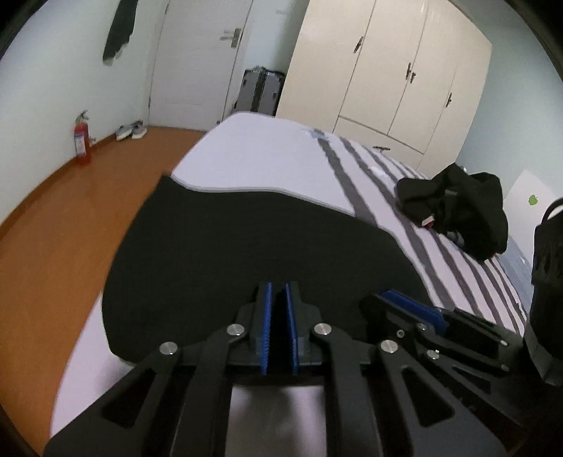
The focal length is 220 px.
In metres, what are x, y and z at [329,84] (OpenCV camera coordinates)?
(0.285, -0.818, 0.996)

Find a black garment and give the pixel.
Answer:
[246, 253]

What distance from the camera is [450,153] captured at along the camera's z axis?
46.27 inches

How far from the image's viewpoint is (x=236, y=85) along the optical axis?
1.342 meters

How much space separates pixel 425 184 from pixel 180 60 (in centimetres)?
187.1

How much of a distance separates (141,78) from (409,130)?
2.082 meters

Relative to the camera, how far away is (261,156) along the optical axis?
1.334ft

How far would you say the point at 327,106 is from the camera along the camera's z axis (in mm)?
1094

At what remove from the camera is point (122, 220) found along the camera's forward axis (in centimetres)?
76.0

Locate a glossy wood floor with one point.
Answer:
[70, 218]

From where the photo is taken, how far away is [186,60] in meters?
1.212

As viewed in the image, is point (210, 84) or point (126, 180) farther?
point (210, 84)

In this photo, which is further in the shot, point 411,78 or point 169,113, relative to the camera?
point 169,113

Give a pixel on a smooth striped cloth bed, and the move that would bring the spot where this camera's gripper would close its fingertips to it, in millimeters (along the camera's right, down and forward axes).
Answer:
(282, 158), offset (6, -180, 298)

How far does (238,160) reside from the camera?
0.371m

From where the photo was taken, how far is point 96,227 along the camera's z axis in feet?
2.225

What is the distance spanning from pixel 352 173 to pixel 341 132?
888 mm

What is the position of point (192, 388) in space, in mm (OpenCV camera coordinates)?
(-25, 46, 46)

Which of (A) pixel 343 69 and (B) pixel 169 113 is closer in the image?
(A) pixel 343 69

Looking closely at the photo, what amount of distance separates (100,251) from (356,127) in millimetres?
1474
